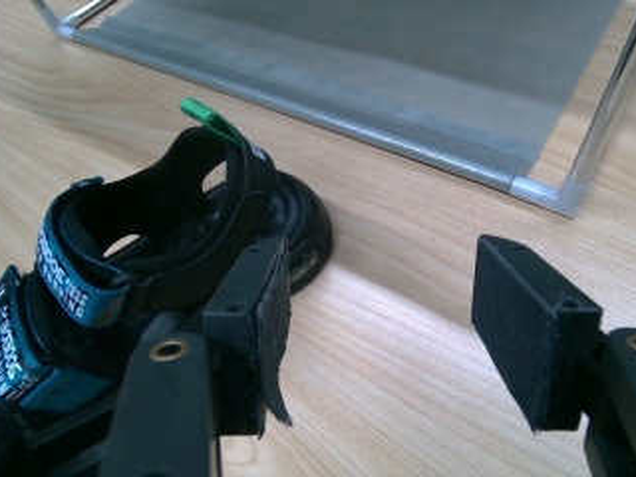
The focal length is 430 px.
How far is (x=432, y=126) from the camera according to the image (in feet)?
0.90

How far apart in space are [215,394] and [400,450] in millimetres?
140

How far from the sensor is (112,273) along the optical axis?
15.8 centimetres

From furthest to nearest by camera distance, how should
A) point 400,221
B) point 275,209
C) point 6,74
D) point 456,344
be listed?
point 6,74
point 400,221
point 275,209
point 456,344

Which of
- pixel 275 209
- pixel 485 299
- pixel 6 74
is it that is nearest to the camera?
pixel 485 299

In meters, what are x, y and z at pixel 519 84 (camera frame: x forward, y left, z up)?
(0.281, -0.136, 0.104)

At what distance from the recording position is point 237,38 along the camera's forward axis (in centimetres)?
37.6

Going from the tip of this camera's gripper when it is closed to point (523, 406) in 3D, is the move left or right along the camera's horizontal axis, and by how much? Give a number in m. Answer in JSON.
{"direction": "right", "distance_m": 0.022}

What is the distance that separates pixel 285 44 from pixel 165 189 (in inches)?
8.08

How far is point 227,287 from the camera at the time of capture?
0.265 ft

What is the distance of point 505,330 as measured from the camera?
83mm

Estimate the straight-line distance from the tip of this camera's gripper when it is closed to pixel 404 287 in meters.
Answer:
0.11

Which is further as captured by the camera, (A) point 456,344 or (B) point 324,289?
(B) point 324,289

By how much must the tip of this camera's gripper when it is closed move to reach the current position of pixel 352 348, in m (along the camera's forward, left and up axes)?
(0.095, -0.001, -0.046)

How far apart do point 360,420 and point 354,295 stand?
61 millimetres

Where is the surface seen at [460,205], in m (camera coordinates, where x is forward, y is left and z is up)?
(0.239, -0.080, 0.018)

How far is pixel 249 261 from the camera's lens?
91mm

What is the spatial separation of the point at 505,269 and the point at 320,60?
29.4 cm

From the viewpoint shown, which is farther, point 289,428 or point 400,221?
point 400,221

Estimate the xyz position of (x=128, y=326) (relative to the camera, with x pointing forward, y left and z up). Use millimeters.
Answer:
(200, 85, -40)

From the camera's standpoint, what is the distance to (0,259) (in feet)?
0.94

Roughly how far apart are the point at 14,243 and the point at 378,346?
246mm

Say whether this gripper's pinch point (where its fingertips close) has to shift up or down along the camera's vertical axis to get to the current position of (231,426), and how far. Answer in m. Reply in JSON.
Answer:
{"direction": "down", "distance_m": 0.026}

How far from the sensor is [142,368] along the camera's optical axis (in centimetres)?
6.4

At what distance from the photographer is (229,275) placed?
0.09 metres

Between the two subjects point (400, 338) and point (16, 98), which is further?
point (16, 98)

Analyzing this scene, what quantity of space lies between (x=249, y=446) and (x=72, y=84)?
348mm
